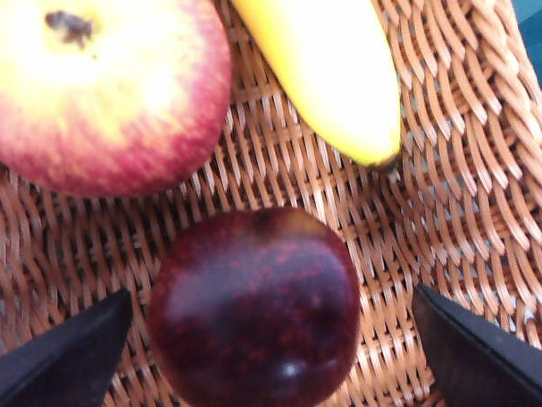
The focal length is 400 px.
> Which is further into the scene, the red-yellow apple at <97, 83> or the banana at <325, 65>?
the banana
> Which is further into the scene, the plum at <255, 309> or pixel <509, 36>?
pixel <509, 36>
> Which is further into the scene, pixel <343, 275> or pixel <285, 80>?
pixel <285, 80>
> Which is further into the scene, pixel <400, 80> or pixel <163, 309>?
pixel <400, 80>
